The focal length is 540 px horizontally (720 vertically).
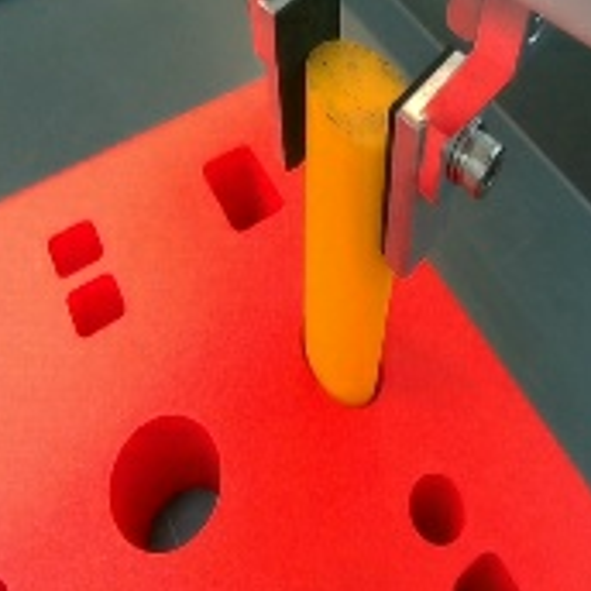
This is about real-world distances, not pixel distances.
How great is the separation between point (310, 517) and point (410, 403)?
47 mm

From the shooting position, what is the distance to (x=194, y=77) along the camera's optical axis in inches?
13.63

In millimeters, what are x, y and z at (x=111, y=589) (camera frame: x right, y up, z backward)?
(-54, -65, -161)

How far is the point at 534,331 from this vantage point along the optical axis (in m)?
0.259

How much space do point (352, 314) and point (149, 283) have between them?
0.091 meters

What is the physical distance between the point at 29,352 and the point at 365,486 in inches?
4.94

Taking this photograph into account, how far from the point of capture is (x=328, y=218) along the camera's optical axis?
0.140 meters

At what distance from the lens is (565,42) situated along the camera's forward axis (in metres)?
0.290

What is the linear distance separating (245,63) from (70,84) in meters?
0.110

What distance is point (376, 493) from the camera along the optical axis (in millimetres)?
174

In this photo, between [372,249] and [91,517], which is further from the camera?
[91,517]

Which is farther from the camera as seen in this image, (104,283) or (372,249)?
(104,283)

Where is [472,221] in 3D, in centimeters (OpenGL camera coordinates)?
(9.8, 3.1, -29.2)

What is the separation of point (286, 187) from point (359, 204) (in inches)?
4.19

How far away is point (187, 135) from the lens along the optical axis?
250 millimetres

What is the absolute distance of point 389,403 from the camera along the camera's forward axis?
0.188 m

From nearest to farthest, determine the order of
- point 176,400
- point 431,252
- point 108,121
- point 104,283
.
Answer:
point 176,400
point 104,283
point 431,252
point 108,121

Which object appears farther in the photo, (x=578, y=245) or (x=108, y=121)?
(x=108, y=121)

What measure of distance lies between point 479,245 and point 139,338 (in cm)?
18.0

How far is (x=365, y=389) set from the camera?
0.608ft

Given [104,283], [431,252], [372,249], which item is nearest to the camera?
[372,249]

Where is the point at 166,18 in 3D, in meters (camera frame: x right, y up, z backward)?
(-0.088, 0.143, -0.374)

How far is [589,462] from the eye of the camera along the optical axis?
0.229 metres
